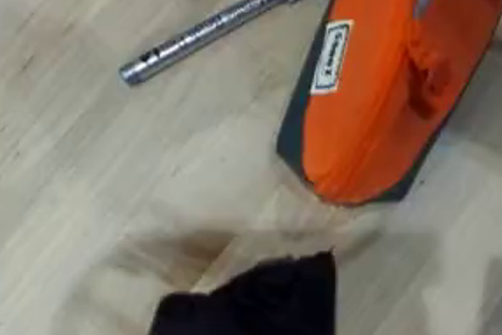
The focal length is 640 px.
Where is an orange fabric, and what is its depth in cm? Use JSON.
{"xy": [409, 58], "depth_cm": 27.4}
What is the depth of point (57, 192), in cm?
33.9
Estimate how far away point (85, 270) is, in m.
0.34
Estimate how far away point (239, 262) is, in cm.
34.4
